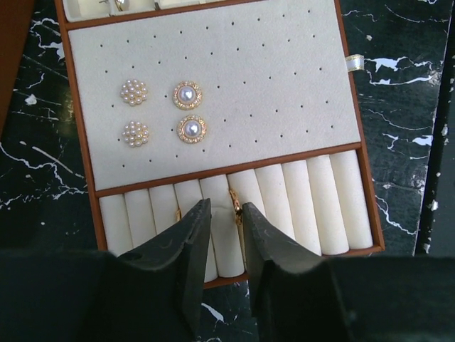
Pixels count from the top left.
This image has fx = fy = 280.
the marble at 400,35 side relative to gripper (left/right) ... right
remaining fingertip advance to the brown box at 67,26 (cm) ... 7
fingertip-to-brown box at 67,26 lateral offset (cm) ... left 9
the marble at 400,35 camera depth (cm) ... 18
